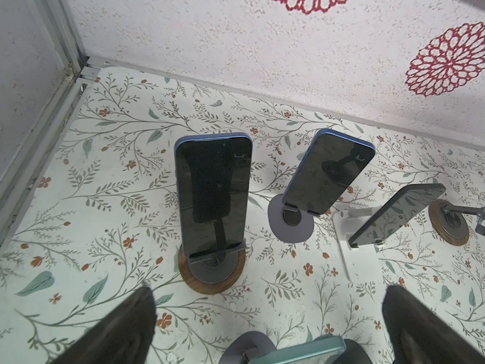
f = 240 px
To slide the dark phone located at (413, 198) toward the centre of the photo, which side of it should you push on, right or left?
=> right
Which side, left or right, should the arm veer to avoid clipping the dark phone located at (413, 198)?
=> left
